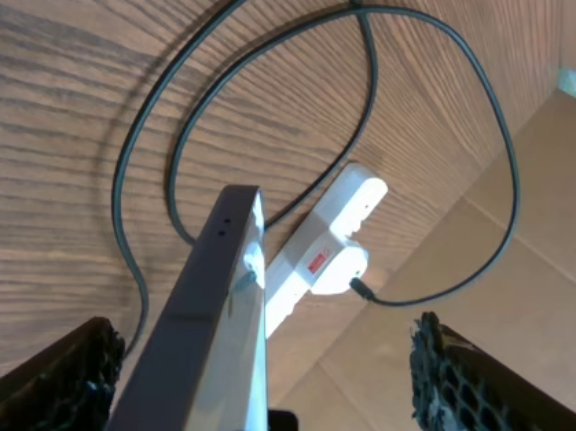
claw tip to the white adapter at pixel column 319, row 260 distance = 10.8in
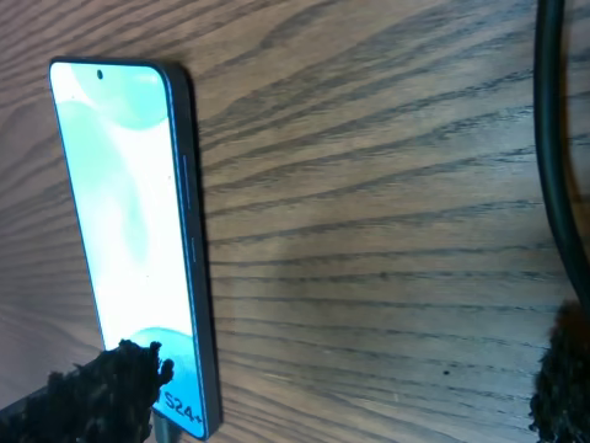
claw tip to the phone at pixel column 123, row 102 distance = 4.6in
